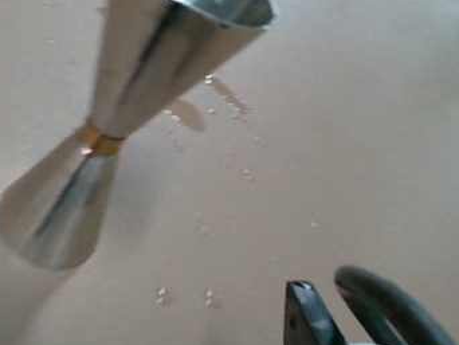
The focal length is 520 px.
Operator: Tell the distance of the fingers tips to the silver metal cup.
Robot: 8.1cm
